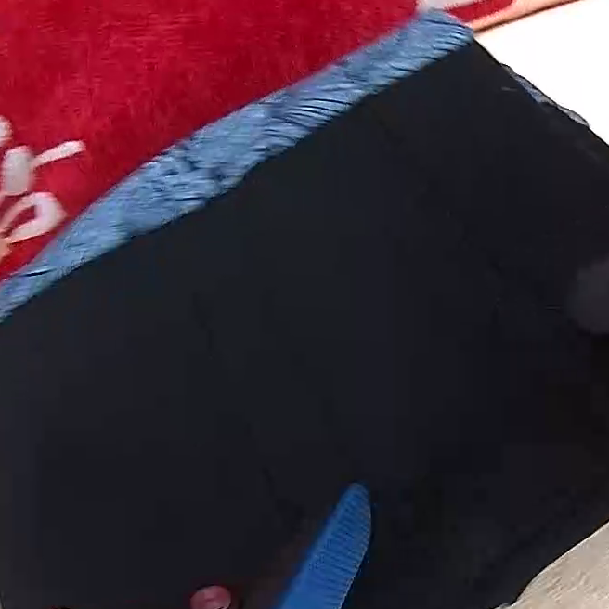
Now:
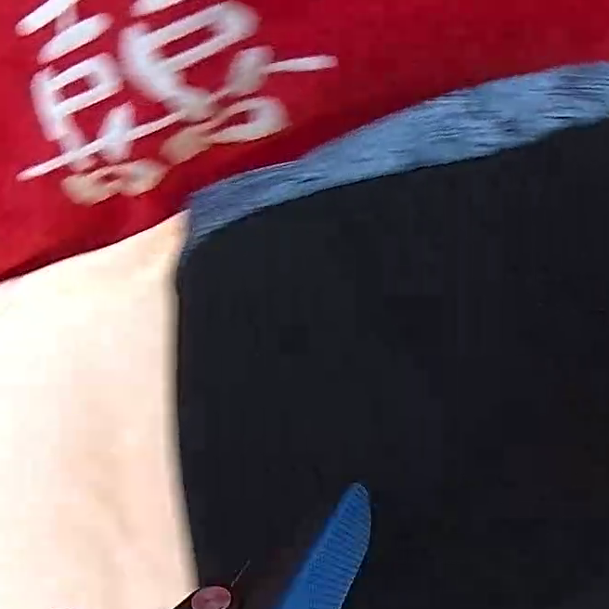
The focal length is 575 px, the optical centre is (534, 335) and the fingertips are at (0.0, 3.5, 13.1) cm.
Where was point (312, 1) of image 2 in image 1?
[48, 92]
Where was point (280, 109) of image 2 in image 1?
[55, 199]
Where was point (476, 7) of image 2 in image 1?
[197, 52]
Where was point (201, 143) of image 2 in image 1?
[1, 246]
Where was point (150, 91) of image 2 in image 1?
out of view
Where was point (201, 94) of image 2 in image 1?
out of view
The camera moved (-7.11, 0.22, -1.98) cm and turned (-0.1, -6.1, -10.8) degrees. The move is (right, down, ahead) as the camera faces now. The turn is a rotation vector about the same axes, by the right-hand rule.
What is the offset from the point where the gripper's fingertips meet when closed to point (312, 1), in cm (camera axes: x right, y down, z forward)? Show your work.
Match in image 1: (48, 92)
Lens distortion: too large to triangulate
Depth ≈ 20.0 cm
Right of the camera ≈ -9.4 cm
Down from the camera ≈ -14.1 cm
Offset = (right, down, depth) − fingertips = (-9.4, -14.1, 20.0) − (0.0, 3.5, 13.1) = (-9.4, -17.6, 6.9) cm
Between the fingers? no
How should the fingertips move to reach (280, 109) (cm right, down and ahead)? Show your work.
Match in image 1: (55, 199)
Lens distortion: too large to triangulate
Depth ≈ 24.2 cm
Right of the camera ≈ -12.2 cm
Down from the camera ≈ -10.9 cm
Offset = (right, down, depth) − fingertips = (-12.2, -10.9, 24.2) − (0.0, 3.5, 13.1) = (-12.2, -14.4, 11.1) cm
Between the fingers? no
